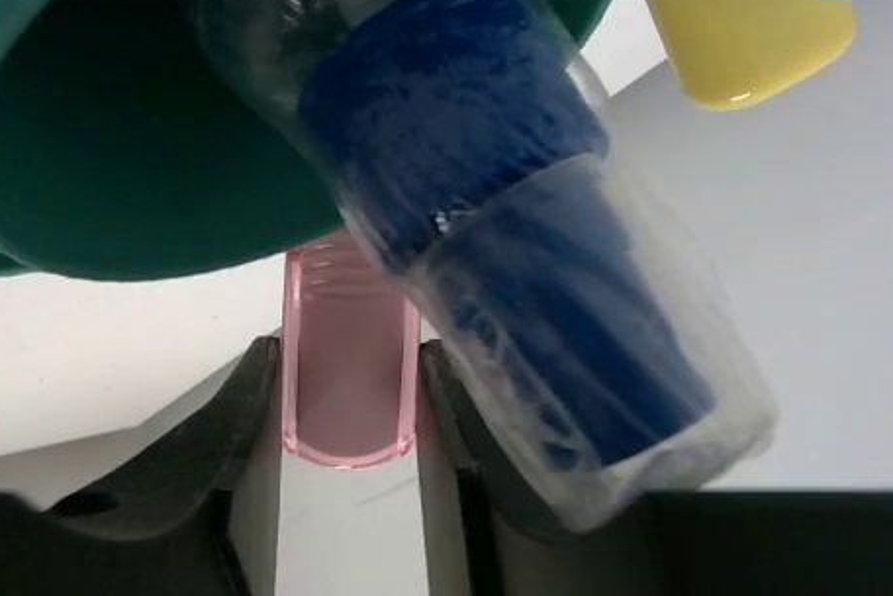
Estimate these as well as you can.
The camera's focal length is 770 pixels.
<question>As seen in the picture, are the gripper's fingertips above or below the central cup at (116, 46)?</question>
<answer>below</answer>
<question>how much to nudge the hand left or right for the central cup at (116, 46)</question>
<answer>2.5 cm left</answer>
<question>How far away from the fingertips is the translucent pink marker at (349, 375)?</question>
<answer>roughly 2.0 cm</answer>
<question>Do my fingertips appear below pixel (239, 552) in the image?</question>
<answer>no</answer>
